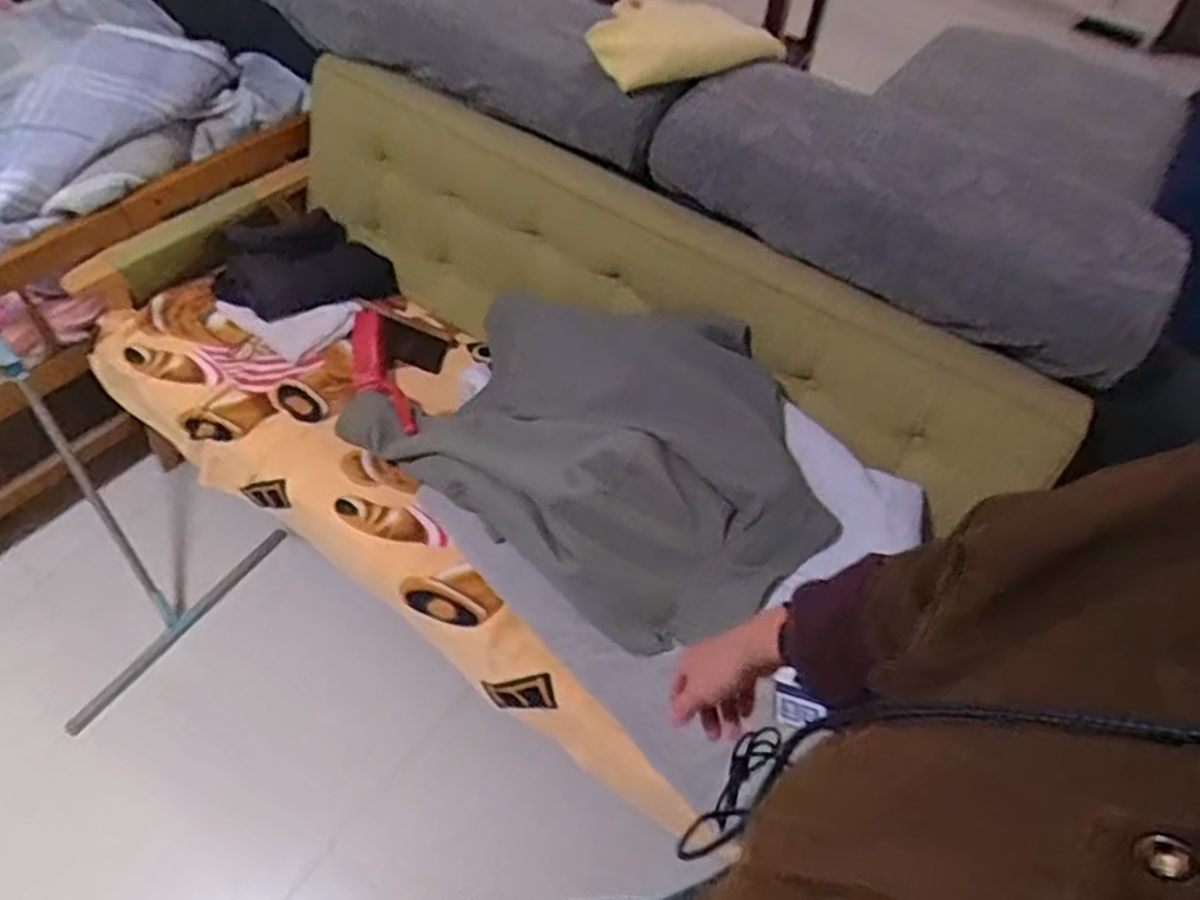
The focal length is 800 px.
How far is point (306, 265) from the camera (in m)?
1.509
